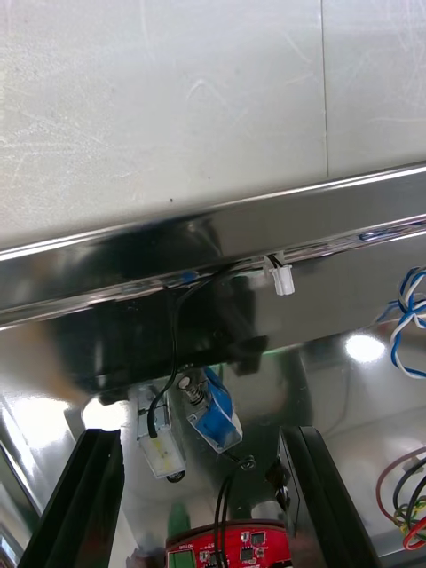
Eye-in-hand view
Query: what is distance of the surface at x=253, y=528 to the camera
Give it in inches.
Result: about 5.8 in
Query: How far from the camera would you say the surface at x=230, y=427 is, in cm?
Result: about 10.9 cm
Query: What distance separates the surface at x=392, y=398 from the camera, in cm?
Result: about 13.6 cm
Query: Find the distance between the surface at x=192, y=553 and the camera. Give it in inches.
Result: about 5.6 in
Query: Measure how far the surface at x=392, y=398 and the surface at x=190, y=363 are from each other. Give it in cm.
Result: about 8.4 cm
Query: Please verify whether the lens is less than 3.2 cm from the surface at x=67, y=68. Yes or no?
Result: no
